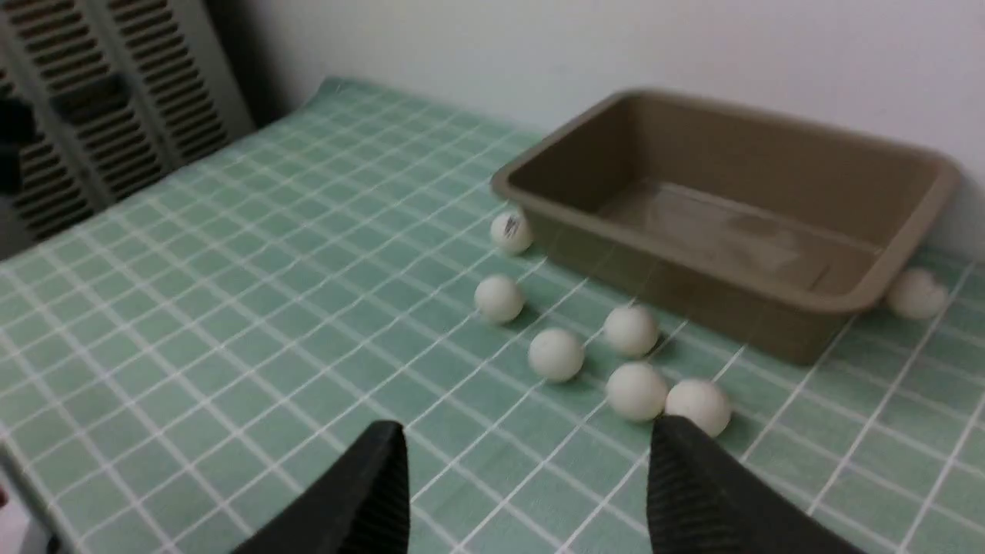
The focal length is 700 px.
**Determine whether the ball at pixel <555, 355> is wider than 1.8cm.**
Yes.

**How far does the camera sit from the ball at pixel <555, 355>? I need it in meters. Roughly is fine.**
It's 0.49m away.

